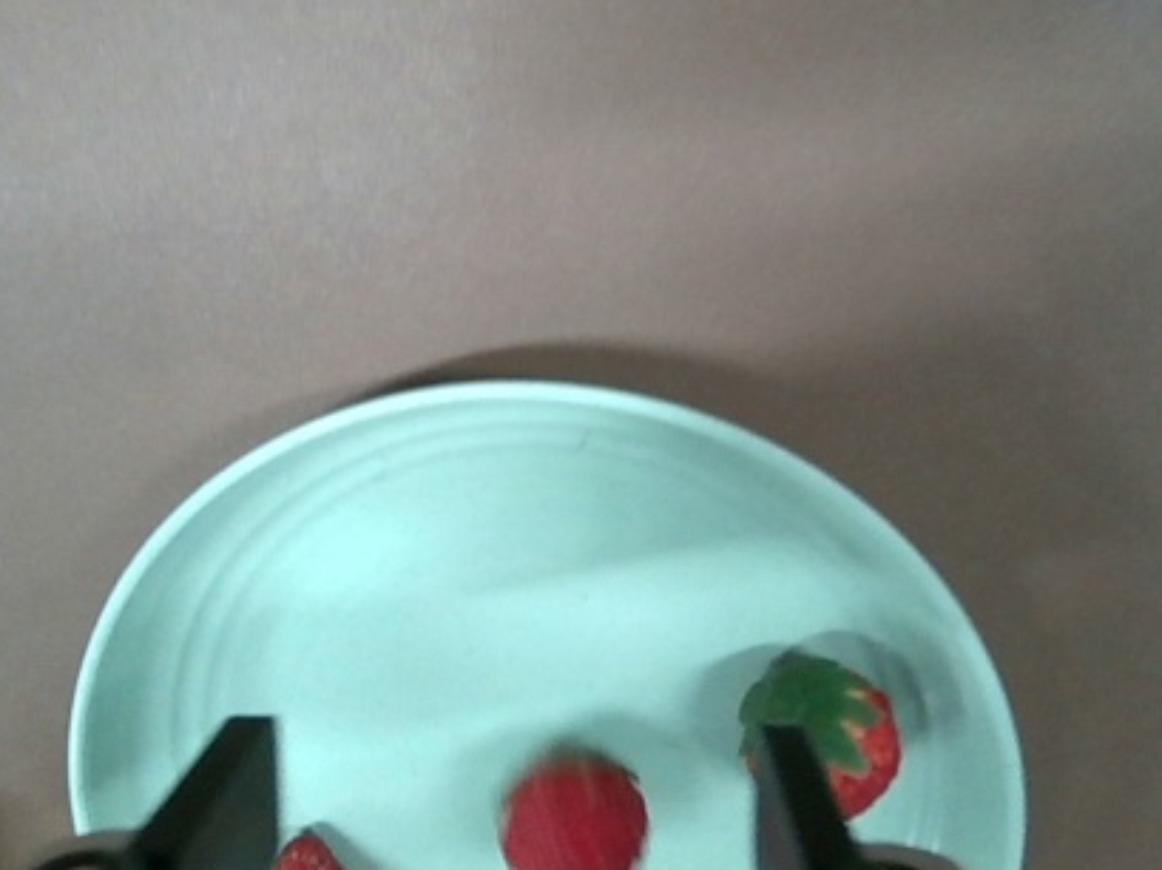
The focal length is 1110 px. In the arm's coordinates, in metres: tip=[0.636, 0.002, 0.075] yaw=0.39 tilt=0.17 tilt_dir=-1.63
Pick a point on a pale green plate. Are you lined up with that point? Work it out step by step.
Pale green plate: at (521, 524)
Where the gripper would land: (562, 605)
Offset right in the picture ~ -0.009 m
Offset up in the picture ~ 0.019 m
Picture right, in the arm's axes = (cos(yaw), sin(yaw)) = (cos(0.39), sin(0.39)) = (0.925, 0.380)
Picture up, in the arm's axes = (-sin(yaw), cos(yaw)) = (-0.380, 0.925)
Move = offset right * picture right + offset up * picture up = -0.009 * (0.925, 0.380) + 0.019 * (-0.380, 0.925) = (-0.016, 0.014) m
New position = tip + move = (0.636, 0.002) + (-0.016, 0.014) = (0.620, 0.016) m
Length of the move = sqrt((-0.016)**2 + 0.014**2) = 0.021 m
Lined up (within 0.02 m)? 0.021 >= 0.02, so no
